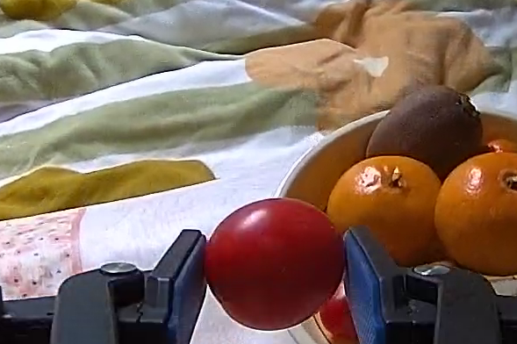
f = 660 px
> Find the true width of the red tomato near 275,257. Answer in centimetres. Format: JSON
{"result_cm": 3.0}
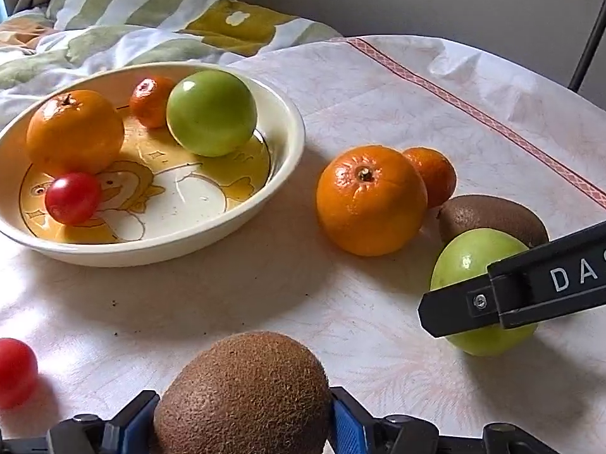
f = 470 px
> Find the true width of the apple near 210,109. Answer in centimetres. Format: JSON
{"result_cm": 5.4}
